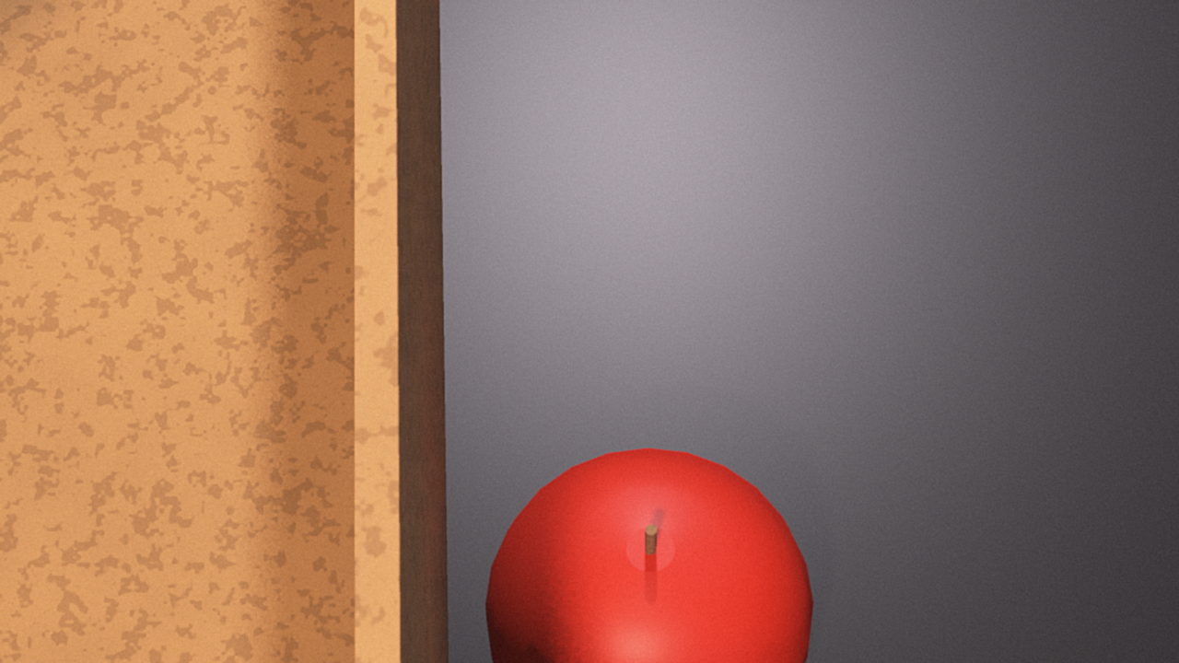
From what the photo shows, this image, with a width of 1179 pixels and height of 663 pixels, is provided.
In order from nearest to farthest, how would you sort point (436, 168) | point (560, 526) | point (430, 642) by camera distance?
point (430, 642) < point (560, 526) < point (436, 168)

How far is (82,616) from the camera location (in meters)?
0.821

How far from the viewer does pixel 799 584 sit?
774 millimetres

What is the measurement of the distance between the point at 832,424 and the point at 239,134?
0.164 meters

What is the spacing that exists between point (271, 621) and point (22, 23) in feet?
0.579

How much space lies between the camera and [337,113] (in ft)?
2.898

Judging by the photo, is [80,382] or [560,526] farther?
[80,382]

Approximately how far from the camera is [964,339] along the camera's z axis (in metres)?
0.856

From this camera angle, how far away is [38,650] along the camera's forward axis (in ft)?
2.680

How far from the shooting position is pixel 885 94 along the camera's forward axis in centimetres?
88.8

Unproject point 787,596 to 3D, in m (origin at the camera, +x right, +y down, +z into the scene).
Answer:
(0.042, 0.057, 0.768)

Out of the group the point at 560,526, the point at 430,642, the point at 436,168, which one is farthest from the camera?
the point at 436,168

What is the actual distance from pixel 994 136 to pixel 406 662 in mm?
324

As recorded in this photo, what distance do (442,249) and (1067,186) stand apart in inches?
6.05

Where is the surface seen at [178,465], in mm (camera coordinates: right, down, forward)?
(-96, 31, 839)

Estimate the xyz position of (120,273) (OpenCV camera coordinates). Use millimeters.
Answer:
(-113, -14, 863)

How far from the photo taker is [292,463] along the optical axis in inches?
33.02

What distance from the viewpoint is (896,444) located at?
0.843 meters

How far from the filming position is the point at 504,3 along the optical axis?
0.902 metres

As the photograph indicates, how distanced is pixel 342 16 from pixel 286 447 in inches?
4.74

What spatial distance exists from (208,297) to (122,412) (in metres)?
0.036

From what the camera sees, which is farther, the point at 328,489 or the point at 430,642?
the point at 328,489

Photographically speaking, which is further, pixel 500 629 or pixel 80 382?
pixel 80 382
